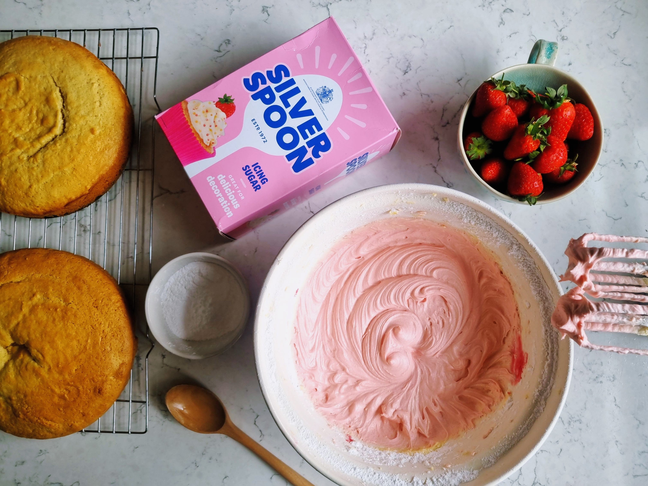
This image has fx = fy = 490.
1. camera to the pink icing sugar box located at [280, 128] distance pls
14.6 in
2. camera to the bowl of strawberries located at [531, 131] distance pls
14.1 in
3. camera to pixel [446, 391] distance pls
16.5 in
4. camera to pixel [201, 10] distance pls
16.9 in
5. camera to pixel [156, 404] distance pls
16.7 in
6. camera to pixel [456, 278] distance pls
16.5 in
